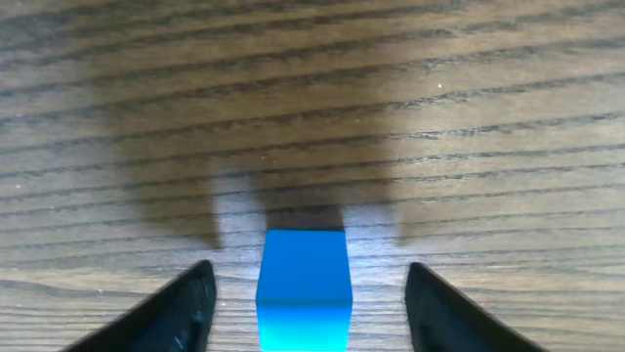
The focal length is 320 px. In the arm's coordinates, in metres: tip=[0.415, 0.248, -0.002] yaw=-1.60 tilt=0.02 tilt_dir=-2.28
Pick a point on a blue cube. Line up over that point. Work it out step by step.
Blue cube: pixel (303, 287)
Spot straight below the gripper: (312, 277)
Error right in the image: about -0.002 m
Error up in the image: about 0.009 m (measured parallel to the ground, though from here the point appears below the landing spot)
Image right, in the arm's axes = (cos(yaw), sin(yaw)) = (cos(-1.60), sin(-1.60)) = (-0.029, -1.000)
Image up, in the arm's axes = (-sin(yaw), cos(yaw)) = (1.000, -0.029)
Move = error right * image right + error up * image up = -0.002 * (-0.029, -1.000) + 0.009 * (1.000, -0.029) = (0.009, 0.002) m
New position = tip + move = (0.415, 0.248) + (0.009, 0.002) = (0.424, 0.250) m
Length of the move = sqrt(0.009^2 + 0.002^2) = 0.009 m
Lined up before moving (within 0.02 m)? 0.009 < 0.02, so yes
